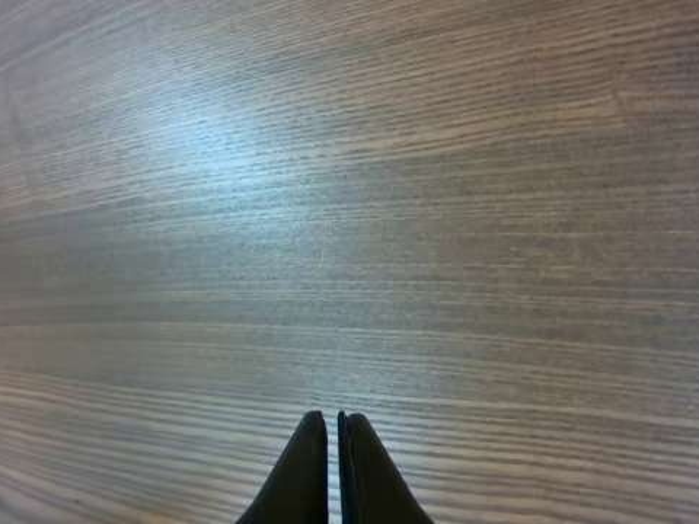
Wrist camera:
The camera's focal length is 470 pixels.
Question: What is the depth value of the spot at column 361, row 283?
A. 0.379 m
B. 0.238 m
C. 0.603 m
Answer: B

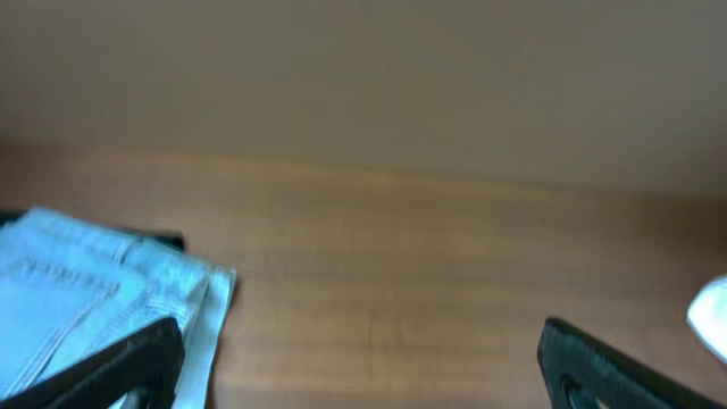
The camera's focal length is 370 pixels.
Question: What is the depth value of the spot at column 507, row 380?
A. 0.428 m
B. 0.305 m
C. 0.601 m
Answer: A

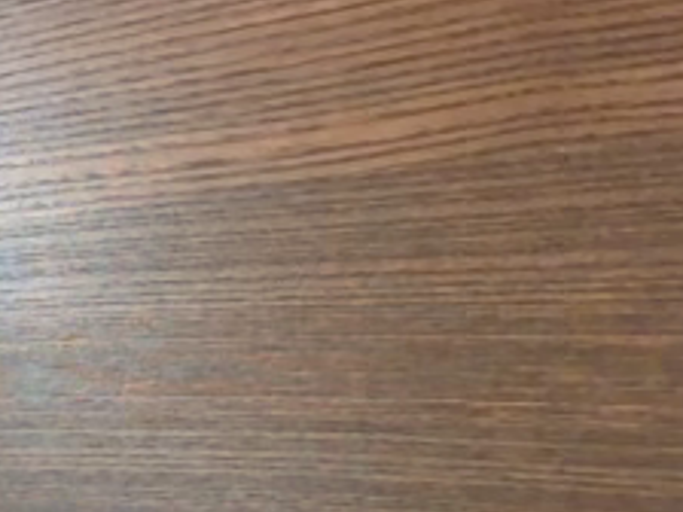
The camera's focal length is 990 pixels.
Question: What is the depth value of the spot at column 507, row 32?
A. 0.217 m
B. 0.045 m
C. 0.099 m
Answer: A

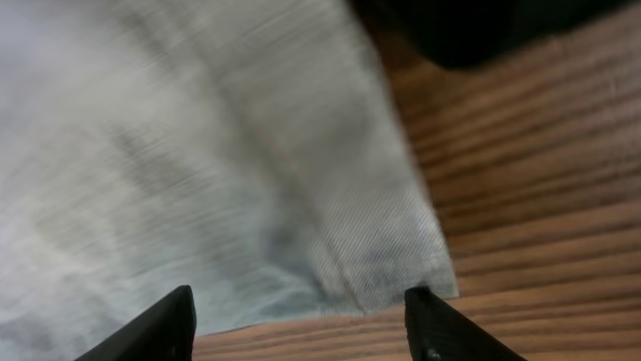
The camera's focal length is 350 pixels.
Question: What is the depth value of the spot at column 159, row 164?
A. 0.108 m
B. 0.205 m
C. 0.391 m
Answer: A

